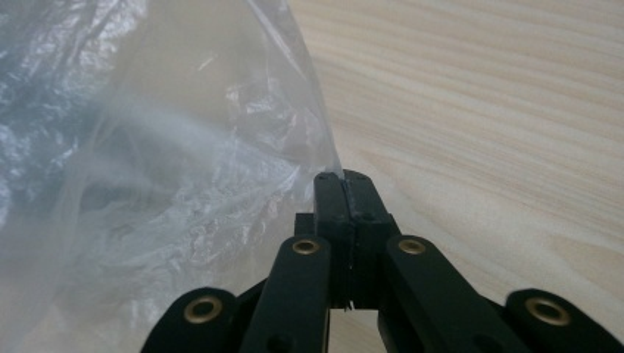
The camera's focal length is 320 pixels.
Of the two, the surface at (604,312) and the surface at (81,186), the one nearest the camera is the surface at (604,312).
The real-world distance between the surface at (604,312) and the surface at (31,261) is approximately 25.5cm.
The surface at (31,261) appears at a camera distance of 15.5cm.
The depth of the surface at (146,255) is 14.9cm.
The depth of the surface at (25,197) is 16.8cm.
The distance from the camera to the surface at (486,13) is 18.7cm.
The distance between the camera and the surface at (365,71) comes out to 18.1cm.
